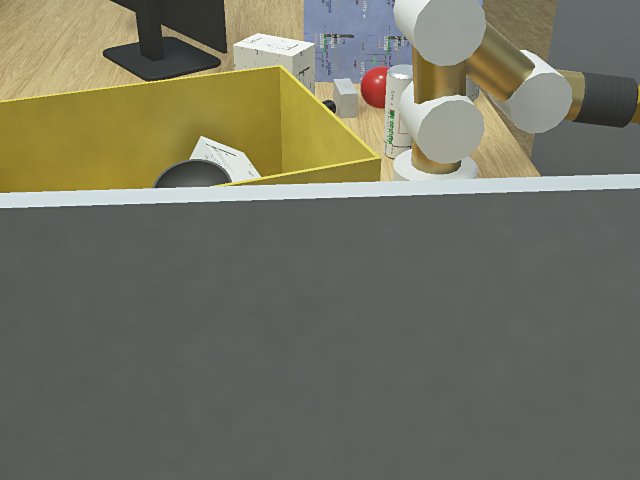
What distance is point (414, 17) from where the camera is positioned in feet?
2.885

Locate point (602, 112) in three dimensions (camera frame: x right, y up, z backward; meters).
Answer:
(0.395, 0.178, -1.038)

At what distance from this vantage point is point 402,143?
3.614 feet

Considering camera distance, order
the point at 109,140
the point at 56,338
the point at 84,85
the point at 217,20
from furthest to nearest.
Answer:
the point at 84,85 > the point at 217,20 > the point at 109,140 > the point at 56,338

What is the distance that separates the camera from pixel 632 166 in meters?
2.491

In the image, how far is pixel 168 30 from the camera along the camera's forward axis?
1681mm

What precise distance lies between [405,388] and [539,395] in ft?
0.354

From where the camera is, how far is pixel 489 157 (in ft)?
3.712

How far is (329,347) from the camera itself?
1.773 ft

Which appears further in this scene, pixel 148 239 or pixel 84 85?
pixel 84 85

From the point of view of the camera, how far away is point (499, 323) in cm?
54.0

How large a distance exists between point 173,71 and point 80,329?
99.1 cm

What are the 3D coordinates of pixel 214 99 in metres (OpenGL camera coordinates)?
(-0.137, 0.182, -0.961)

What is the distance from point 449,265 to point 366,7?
92.0 cm

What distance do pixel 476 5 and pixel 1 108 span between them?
57.0 cm

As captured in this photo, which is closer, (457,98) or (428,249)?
(428,249)

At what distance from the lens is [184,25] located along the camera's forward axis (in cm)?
137.6
